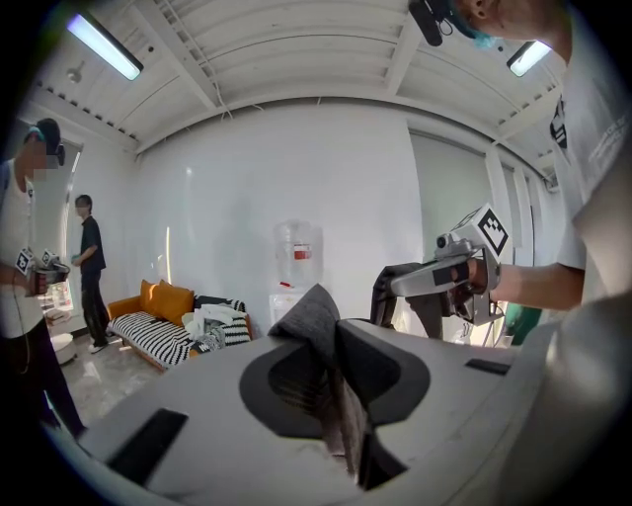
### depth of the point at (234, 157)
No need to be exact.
~124cm

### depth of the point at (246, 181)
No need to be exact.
~124cm

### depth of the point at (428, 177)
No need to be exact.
~125cm

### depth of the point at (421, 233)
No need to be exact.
~121cm

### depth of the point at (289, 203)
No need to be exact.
~123cm

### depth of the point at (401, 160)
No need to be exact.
~120cm

